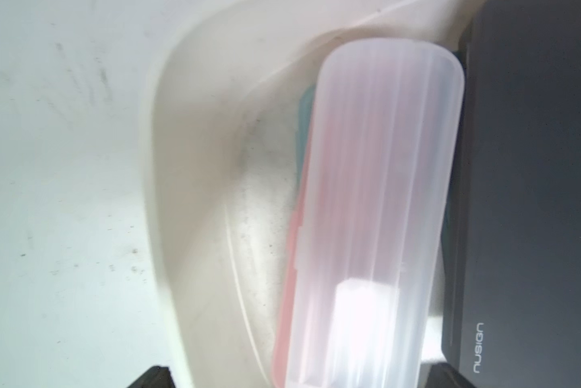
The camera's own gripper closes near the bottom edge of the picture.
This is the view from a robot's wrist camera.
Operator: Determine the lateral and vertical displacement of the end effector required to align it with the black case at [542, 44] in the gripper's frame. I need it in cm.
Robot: Right by 12.0 cm; up by 10.2 cm.
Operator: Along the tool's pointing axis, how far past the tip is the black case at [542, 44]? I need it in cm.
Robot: 9.5 cm.
